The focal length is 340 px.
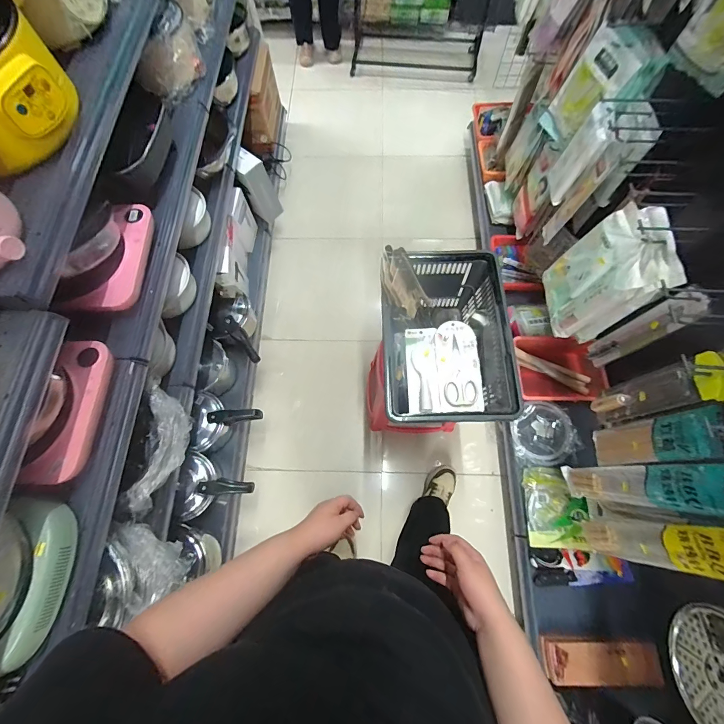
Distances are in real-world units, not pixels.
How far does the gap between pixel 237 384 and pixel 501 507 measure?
3.784ft

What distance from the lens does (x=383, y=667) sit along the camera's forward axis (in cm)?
33.1

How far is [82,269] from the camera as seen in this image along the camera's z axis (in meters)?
0.702

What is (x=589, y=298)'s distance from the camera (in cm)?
88.6

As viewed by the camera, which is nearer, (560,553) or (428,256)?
(428,256)

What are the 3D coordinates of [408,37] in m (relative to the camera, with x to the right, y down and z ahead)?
(0.297, -2.055, 2.139)

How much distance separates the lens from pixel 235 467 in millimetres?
1242

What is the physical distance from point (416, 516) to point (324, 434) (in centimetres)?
62.2

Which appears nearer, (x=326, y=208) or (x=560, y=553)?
(x=560, y=553)

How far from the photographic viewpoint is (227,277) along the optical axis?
1.300 meters

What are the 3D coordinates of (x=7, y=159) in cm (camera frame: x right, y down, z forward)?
(-59.3, -33.8, 56.5)

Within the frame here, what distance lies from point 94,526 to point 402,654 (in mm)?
676

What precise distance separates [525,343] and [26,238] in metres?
1.419

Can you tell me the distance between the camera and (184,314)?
3.542ft

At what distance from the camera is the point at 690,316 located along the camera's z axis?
71.7 cm

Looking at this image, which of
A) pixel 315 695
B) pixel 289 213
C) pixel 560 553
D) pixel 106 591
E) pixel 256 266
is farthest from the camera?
pixel 289 213

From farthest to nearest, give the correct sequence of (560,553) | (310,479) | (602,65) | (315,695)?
1. (310,479)
2. (560,553)
3. (602,65)
4. (315,695)

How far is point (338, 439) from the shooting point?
1.676 metres

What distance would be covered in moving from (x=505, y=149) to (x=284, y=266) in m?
1.172

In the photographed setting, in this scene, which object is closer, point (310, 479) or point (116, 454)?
point (116, 454)

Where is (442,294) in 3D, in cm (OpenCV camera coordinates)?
(25.1, -20.8, 105.0)

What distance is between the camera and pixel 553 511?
114.3cm

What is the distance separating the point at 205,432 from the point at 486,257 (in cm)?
104.8
